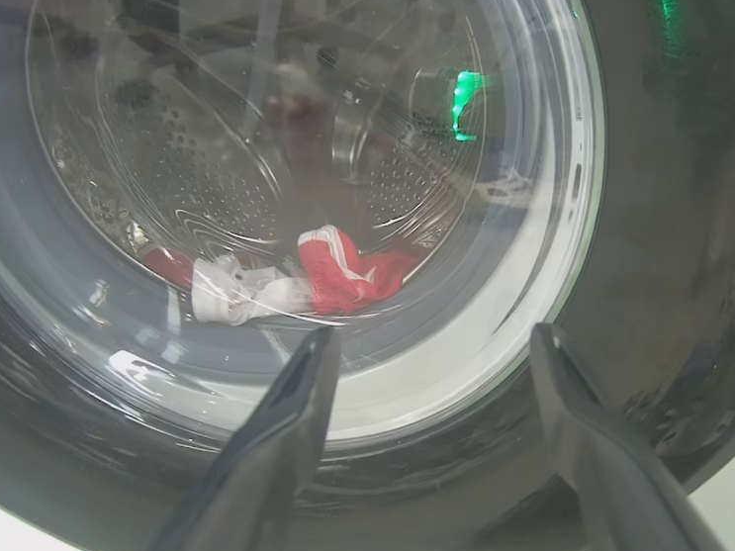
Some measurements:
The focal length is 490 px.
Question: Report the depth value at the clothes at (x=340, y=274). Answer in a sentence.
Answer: The clothes at (x=340, y=274) have a depth from the camera of 39.6 cm.

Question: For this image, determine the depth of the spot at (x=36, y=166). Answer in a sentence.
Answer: The spot at (x=36, y=166) has a depth from the camera of 32.5 cm.

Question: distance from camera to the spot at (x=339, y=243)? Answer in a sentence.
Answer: The camera depth at the spot at (x=339, y=243) is 39.5 cm.

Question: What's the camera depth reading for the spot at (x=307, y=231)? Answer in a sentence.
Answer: The distance between the lens and the spot at (x=307, y=231) is 39.8 cm.

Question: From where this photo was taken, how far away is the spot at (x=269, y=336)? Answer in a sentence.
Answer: In camera coordinates, the spot at (x=269, y=336) has a depth of 38.3 cm.

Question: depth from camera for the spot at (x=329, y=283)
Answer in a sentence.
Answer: The distance between the lens and the spot at (x=329, y=283) is 39.8 cm.

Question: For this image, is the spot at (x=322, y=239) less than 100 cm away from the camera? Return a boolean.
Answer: True

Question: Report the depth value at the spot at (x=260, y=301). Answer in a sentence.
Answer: Seen from the camera, the spot at (x=260, y=301) lies at a depth of 40.1 cm.

